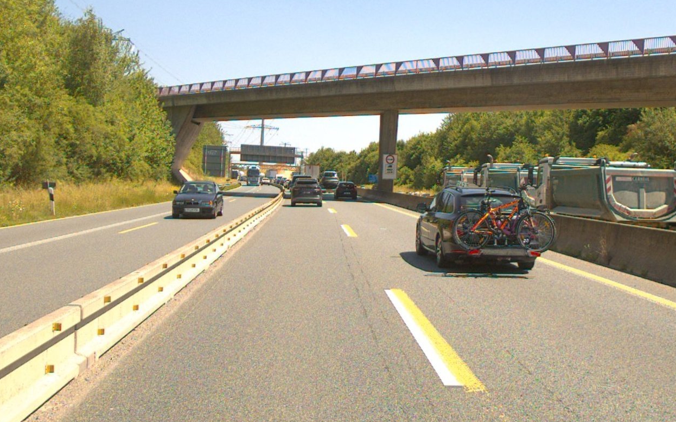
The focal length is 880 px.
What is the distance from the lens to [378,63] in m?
69.0

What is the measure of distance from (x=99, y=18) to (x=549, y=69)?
28.3 m

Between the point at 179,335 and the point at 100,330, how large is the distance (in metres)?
1.32

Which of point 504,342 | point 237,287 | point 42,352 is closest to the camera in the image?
point 42,352

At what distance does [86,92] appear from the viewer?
5376 centimetres

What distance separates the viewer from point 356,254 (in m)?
18.4

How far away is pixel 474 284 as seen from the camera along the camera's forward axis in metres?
13.4

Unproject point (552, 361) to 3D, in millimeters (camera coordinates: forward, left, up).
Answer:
(7639, -1856, -1243)

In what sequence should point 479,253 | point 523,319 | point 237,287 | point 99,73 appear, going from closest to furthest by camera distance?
point 523,319
point 237,287
point 479,253
point 99,73

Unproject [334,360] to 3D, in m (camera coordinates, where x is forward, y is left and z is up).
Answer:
(7.51, 0.03, -1.21)

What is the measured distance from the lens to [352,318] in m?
9.70

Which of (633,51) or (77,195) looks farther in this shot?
(633,51)

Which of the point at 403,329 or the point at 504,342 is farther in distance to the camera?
the point at 403,329

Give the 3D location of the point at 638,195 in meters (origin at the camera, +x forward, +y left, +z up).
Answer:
(26.50, -9.11, 0.45)

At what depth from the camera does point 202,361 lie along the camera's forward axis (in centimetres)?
743

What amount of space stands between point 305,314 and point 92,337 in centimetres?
320

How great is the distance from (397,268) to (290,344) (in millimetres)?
7340

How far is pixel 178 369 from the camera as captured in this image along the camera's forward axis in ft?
23.3

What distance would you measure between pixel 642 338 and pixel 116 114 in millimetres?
49928

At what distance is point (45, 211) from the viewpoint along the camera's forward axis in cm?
3314

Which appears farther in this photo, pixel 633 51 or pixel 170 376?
pixel 633 51

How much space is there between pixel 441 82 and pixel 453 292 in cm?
5235

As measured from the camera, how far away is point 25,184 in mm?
40451
